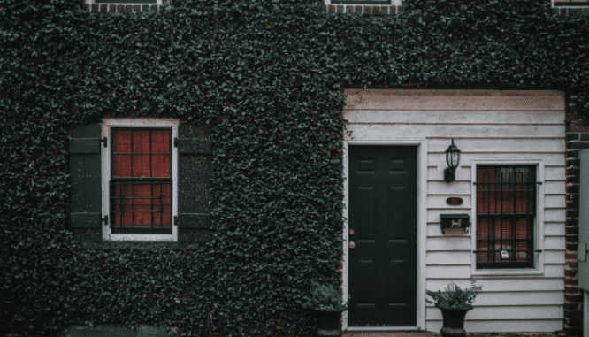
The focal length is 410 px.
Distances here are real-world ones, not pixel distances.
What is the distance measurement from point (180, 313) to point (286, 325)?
4.33ft

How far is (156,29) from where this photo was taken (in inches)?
201

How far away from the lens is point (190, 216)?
5.14m

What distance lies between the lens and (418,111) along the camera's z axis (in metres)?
5.40

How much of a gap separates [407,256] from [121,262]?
12.0 feet

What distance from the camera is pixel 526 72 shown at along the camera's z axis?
5215mm

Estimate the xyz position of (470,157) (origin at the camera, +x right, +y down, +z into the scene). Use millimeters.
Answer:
(2307, -151, 5398)

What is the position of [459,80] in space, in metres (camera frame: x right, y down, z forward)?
(2.09, -1.12, 5.21)

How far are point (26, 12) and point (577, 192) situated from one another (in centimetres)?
733

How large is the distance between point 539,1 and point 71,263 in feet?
22.3

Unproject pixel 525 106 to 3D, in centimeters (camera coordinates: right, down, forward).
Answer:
(306, -82, 544)

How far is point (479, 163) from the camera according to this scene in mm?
5391

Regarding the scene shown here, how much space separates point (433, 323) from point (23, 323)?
5177 millimetres

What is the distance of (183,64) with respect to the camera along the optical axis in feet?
16.7

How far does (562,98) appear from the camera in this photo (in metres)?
5.45

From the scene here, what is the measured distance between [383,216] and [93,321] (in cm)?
391

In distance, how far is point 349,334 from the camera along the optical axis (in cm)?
535

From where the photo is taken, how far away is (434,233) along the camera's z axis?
17.6 feet
